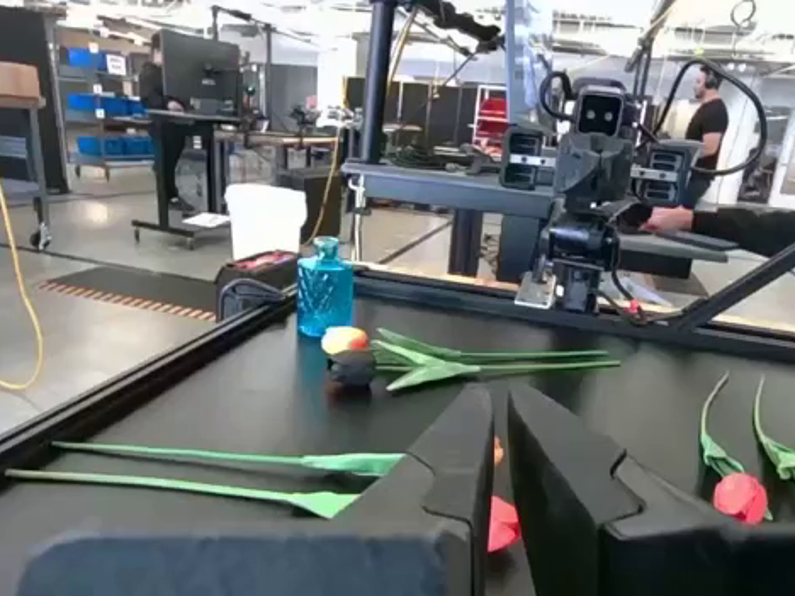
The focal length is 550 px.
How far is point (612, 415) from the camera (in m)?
0.515
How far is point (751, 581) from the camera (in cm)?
3.5
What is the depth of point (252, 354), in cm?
56.7
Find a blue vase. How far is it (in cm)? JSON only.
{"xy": [323, 286], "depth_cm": 60.9}
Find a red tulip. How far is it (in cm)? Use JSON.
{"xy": [739, 500], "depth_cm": 36.1}
